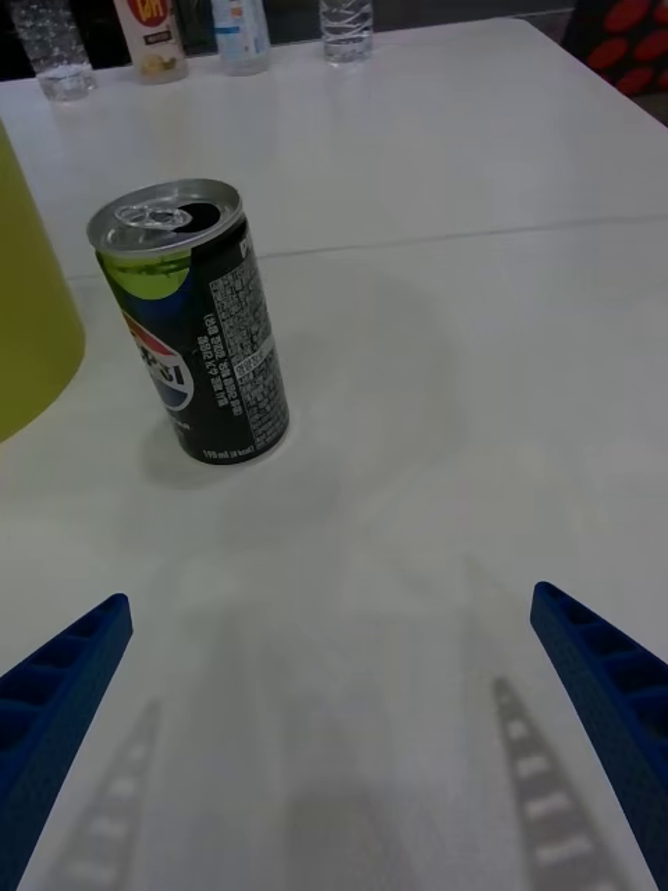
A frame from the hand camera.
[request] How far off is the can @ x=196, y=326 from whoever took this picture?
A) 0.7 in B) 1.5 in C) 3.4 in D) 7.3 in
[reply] D)
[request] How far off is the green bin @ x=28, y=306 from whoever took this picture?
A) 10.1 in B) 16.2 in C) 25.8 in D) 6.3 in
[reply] A)
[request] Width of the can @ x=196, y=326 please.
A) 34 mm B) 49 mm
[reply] B)
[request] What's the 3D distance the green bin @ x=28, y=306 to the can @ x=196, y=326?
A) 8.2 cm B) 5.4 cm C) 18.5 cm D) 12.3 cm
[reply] D)
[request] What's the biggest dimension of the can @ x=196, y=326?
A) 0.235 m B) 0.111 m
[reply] B)
